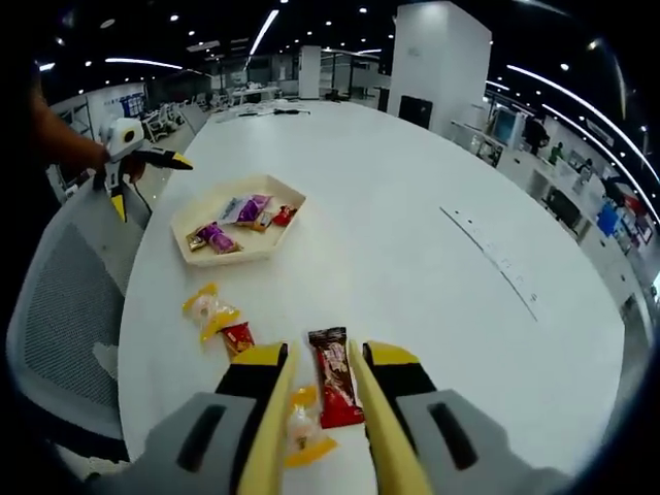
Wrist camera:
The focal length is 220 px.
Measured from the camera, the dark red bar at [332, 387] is 16.3 centimetres away.
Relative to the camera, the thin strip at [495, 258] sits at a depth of 30.0 centimetres.
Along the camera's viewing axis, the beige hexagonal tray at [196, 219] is 32.0 centimetres out.
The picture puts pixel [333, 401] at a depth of 15.4 centimetres.
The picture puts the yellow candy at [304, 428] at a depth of 13.3 centimetres.
